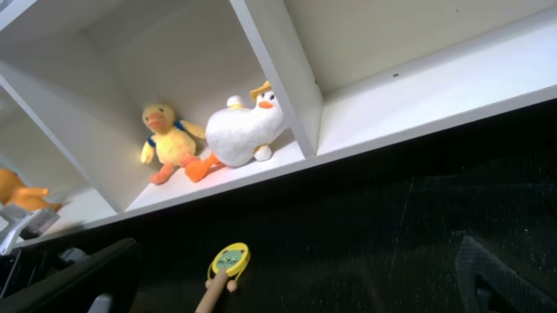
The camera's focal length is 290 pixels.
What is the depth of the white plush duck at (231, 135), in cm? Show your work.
Physical size ~ 7.4 cm
Edges: (220, 110), (243, 163)
Size in the image = sqrt((243 - 220)**2 + (163 - 110)**2) = 58 px
Depth = focal length * physical size / size in the image = 290 * 7.4 / 58 = 37.0 cm
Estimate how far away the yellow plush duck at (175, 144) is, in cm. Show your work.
Physical size ~ 8.4 cm
Edges: (145, 143), (194, 145)
Size in the image = sqrt((194 - 145)**2 + (145 - 143)**2) = 49 px
Depth = focal length * physical size / size in the image = 290 * 8.4 / 49 = 49.7 cm
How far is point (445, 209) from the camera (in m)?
0.29
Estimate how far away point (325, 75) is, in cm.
45.5
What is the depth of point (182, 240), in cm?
46.3
